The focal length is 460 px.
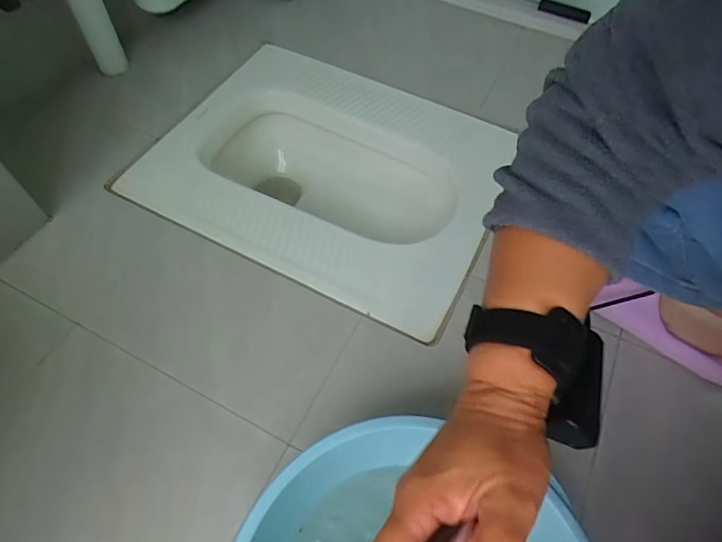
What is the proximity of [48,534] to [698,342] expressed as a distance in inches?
28.91

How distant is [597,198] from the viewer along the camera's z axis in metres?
0.256

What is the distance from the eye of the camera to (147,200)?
2.202 ft

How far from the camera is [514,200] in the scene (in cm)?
27.3

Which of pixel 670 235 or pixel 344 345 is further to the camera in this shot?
pixel 344 345

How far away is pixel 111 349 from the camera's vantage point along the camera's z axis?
54.9 cm

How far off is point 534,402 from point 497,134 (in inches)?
24.37

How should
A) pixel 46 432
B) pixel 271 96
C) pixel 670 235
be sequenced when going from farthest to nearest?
pixel 271 96
pixel 46 432
pixel 670 235

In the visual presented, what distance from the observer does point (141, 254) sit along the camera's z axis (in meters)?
0.630

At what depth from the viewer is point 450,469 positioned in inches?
8.61

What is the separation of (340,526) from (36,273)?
0.497 meters

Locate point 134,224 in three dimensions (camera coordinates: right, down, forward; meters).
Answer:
(-0.322, -0.067, 0.654)

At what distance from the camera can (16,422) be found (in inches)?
19.86

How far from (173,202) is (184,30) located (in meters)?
0.414

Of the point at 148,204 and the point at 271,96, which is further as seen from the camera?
the point at 271,96

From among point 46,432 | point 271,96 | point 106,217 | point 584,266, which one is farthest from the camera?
point 271,96

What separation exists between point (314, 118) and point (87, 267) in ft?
1.467

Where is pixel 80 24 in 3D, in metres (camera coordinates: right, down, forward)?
(-0.467, -0.410, 0.764)

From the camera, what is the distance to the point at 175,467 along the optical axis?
0.479 meters

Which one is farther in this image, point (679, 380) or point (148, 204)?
point (148, 204)

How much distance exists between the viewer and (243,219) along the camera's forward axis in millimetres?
660

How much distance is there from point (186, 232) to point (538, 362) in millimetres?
537

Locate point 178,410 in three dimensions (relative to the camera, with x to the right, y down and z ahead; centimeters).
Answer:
(-20.3, 15.5, 51.0)
